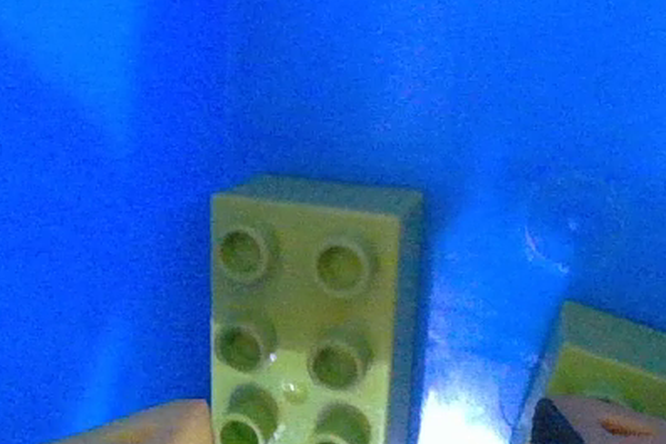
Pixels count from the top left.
- Is the lime green lego at (629,364) left or right of the fingertips from this viewpoint?
= right
- Compared to the lime green lego at (629,364), is the studs-up lime brick at (312,258) down or up on screen?
= up
- Where the studs-up lime brick at (312,258) is the reference, is the lime green lego at (629,364) right or left of it in the photo?
= right
